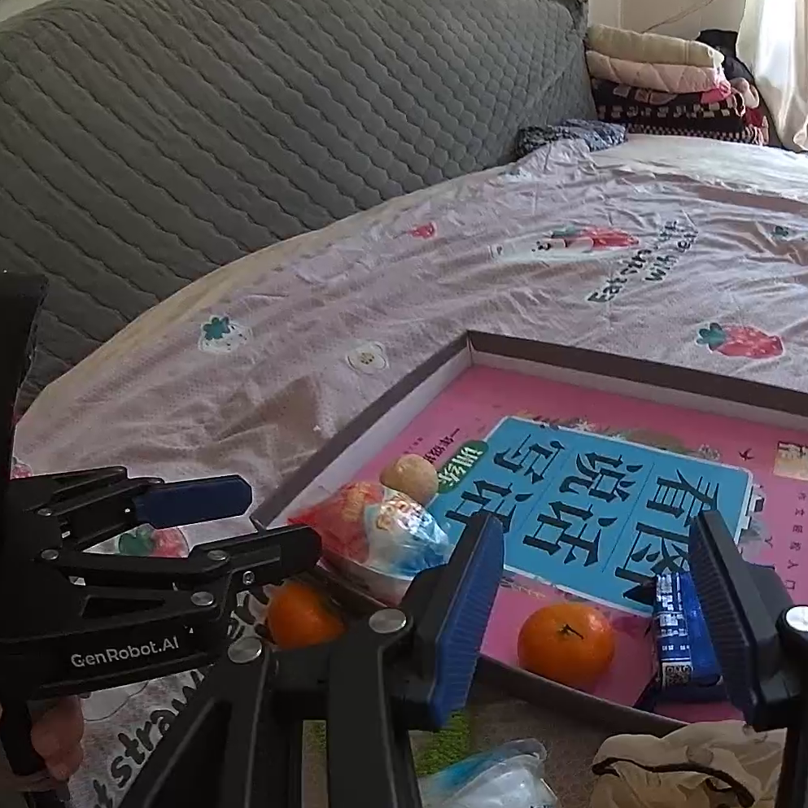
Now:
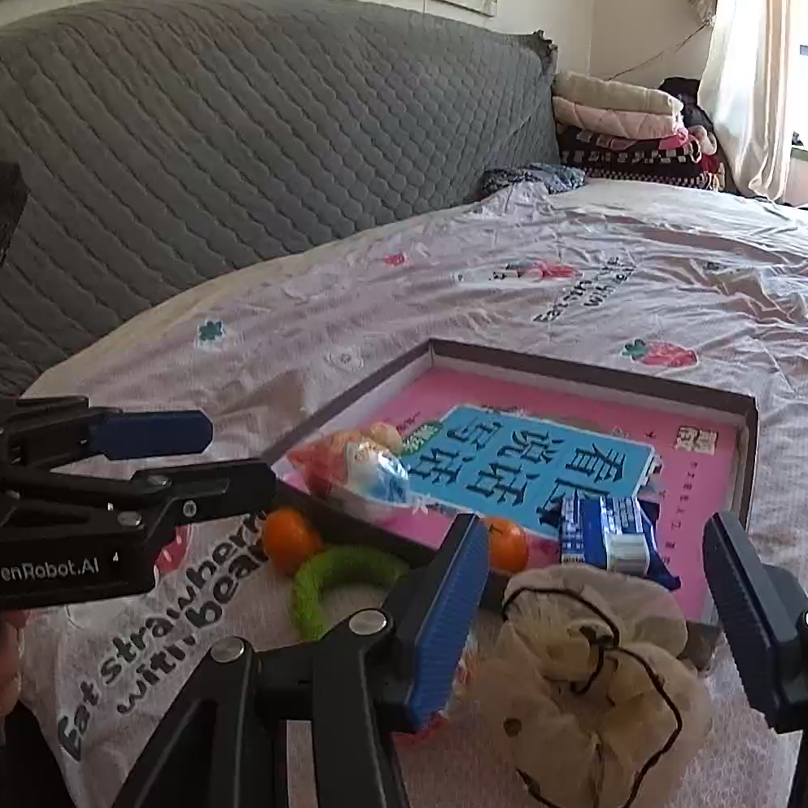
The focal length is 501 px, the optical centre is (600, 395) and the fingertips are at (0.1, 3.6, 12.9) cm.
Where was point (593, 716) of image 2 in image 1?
out of view
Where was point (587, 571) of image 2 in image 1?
[710, 729]
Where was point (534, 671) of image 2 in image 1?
out of view
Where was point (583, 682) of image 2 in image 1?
out of view
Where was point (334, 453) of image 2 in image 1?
[348, 521]
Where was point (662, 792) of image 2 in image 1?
out of view
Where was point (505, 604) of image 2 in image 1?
[600, 763]
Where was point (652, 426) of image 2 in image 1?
[746, 443]
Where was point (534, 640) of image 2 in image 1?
[637, 803]
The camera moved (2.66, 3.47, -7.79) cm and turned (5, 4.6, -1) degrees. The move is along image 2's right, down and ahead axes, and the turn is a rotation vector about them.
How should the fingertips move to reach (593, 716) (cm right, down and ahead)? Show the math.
Same point in image 1: out of view, so can't triangulate
Depth ≈ 17.1 cm
Right of the camera ≈ -0.3 cm
Down from the camera ≈ 12.9 cm
From the fingertips = (right, down, depth) - fingertips = (-0.3, 12.9, 17.1) - (0.1, 3.6, 12.9) = (-0.4, 9.3, 4.2) cm
Would the fingertips close on that exact spot? no
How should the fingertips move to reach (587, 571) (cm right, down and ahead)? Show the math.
Same point in image 1: (710, 729)
Lens distortion: too large to triangulate
Depth ≈ 18.2 cm
Right of the camera ≈ -0.5 cm
Down from the camera ≈ 6.7 cm
From the fingertips = (right, down, depth) - fingertips = (-0.5, 6.7, 18.2) - (0.1, 3.6, 12.9) = (-0.6, 3.1, 5.3) cm
Would the fingertips close on that exact spot? no
